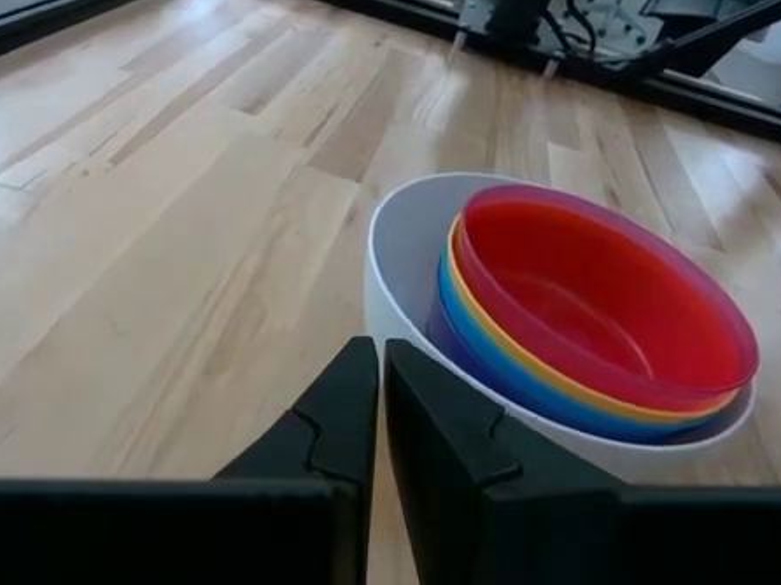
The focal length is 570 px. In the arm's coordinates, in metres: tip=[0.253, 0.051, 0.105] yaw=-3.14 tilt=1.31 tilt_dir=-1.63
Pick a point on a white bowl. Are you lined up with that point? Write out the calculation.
White bowl: at (415, 214)
Going straight down, the gripper lands: below the image
Error right in the image ≈ 0.037 m
Error up in the image ≈ 0.151 m
Image right, in the arm's axes = (cos(yaw), sin(yaw)) = (cos(-3.14), sin(-3.14)) = (-1.000, -0.002)
Image up, in the arm's axes = (-sin(yaw), cos(yaw)) = (0.002, -1.000)
Move = error right · image right + error up · image up = 0.037 · (-1.000, -0.002) + 0.151 · (0.002, -1.000) = (-0.037, -0.151) m
Target = tip + move = (0.253, 0.051) + (-0.037, -0.151) = (0.216, -0.100) m
Length of the move = √((-0.037)² + (-0.151)²) = 0.155 m
Lined up (within 0.02 m)? 0.155 ≥ 0.02, so no
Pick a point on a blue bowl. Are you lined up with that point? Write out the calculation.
Blue bowl: at (457, 333)
Going straight down, the gripper lands: below the image
Error right in the image ≈ 0.046 m
Error up in the image ≈ 0.077 m
Image right, in the arm's axes = (cos(yaw), sin(yaw)) = (cos(-3.14), sin(-3.14)) = (-1.000, -0.002)
Image up, in the arm's axes = (-sin(yaw), cos(yaw)) = (0.002, -1.000)
Move = error right · image right + error up · image up = 0.046 · (-1.000, -0.002) + 0.077 · (0.002, -1.000) = (-0.046, -0.077) m
Target = tip + move = (0.253, 0.051) + (-0.046, -0.077) = (0.207, -0.026) m
Length of the move = √((-0.046)² + (-0.077)²) = 0.090 m
Lined up (within 0.02 m)? 0.090 ≥ 0.02, so no
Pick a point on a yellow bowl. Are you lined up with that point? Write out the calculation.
Yellow bowl: at (543, 372)
Going straight down, the gripper lands: below the image
Error right in the image ≈ 0.069 m
Error up in the image ≈ 0.055 m
Image right, in the arm's axes = (cos(yaw), sin(yaw)) = (cos(-3.14), sin(-3.14)) = (-1.000, -0.002)
Image up, in the arm's axes = (-sin(yaw), cos(yaw)) = (0.002, -1.000)
Move = error right · image right + error up · image up = 0.069 · (-1.000, -0.002) + 0.055 · (0.002, -1.000) = (-0.069, -0.055) m
Target = tip + move = (0.253, 0.051) + (-0.069, -0.055) = (0.184, -0.004) m
Length of the move = √((-0.069)² + (-0.055)²) = 0.088 m
Lined up (within 0.02 m)? 0.088 ≥ 0.02, so no
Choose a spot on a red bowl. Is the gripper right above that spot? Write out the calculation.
Red bowl: at (598, 296)
Going straight down, the gripper lands: below the image
Error right in the image ≈ 0.132 m
Error up in the image ≈ 0.138 m
Image right, in the arm's axes = (cos(yaw), sin(yaw)) = (cos(-3.14), sin(-3.14)) = (-1.000, -0.002)
Image up, in the arm's axes = (-sin(yaw), cos(yaw)) = (0.002, -1.000)
Move = error right · image right + error up · image up = 0.132 · (-1.000, -0.002) + 0.138 · (0.002, -1.000) = (-0.132, -0.138) m
Target = tip + move = (0.253, 0.051) + (-0.132, -0.138) = (0.121, -0.087) m
Length of the move = √((-0.132)² + (-0.138)²) = 0.191 m
Lined up (within 0.02 m)? 0.191 ≥ 0.02, so no
